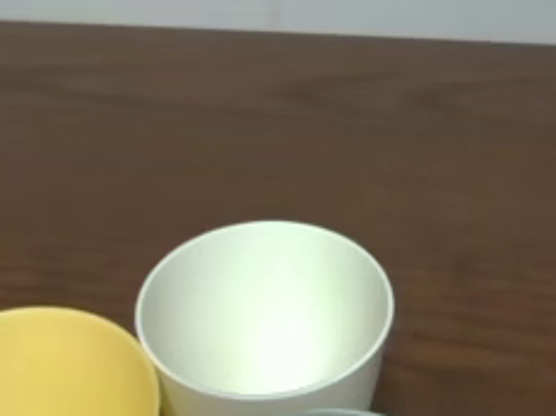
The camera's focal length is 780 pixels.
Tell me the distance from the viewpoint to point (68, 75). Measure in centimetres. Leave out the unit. 54.1
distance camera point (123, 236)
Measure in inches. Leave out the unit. 15.7
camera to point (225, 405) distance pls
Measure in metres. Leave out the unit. 0.209
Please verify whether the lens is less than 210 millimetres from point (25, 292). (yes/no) No.
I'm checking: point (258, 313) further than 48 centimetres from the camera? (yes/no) No.
